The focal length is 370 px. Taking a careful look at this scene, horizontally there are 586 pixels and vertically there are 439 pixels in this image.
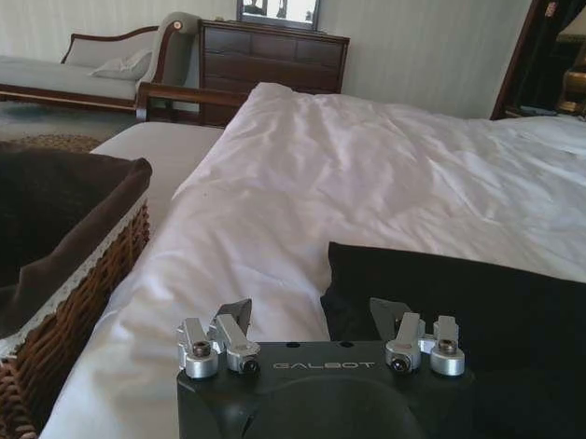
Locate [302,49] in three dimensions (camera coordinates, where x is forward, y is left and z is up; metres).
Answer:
(2.865, -0.076, 1.313)

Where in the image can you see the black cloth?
[459,315]

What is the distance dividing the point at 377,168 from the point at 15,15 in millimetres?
3811

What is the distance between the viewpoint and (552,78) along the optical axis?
3.220 metres

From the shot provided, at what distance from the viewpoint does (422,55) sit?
3323 millimetres

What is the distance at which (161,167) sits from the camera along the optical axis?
1.087 metres

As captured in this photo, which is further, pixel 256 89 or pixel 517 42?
pixel 517 42

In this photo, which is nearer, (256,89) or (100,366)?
(100,366)

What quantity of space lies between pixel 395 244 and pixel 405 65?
334.6cm

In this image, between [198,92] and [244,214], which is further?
[198,92]

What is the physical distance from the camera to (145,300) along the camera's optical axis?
0.279 metres

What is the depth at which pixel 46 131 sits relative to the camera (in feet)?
8.824

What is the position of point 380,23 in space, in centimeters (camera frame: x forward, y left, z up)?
(321.4, -75.7, 170.1)

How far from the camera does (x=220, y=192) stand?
46.8cm

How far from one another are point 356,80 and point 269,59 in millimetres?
936

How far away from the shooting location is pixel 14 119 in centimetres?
284.7

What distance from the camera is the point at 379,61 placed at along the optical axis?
10.981ft

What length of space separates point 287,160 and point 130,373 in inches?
20.02
